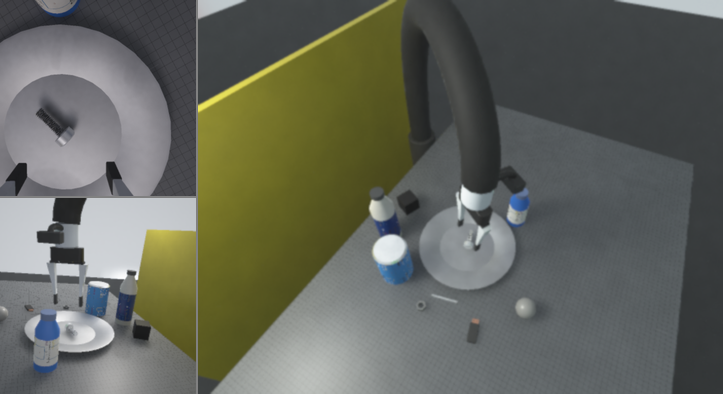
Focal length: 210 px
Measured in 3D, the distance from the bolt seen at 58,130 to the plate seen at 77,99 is 4.1 cm.
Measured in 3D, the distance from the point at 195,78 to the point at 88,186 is 17.4 cm.
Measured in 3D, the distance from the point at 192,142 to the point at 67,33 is 18.6 cm.
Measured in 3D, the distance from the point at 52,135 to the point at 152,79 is 12.9 cm.
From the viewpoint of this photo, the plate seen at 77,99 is 23.4 cm away.
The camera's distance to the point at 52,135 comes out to 23.9 cm.
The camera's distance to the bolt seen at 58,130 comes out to 22.3 cm.
